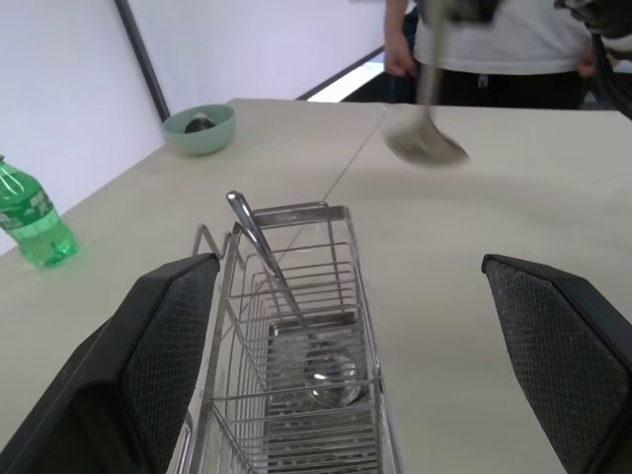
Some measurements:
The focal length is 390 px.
| nearer to lens (the green bowl at pixel (204, 145) / the surface at (286, 371)) | surface at (286, 371) |
| depth to the surface at (135, 102) (centimetres) | 92 |
| the person at pixel (494, 50) range from camera (centimetres) | 84 |
| the surface at (228, 132) range from camera (centimetres) | 69 |
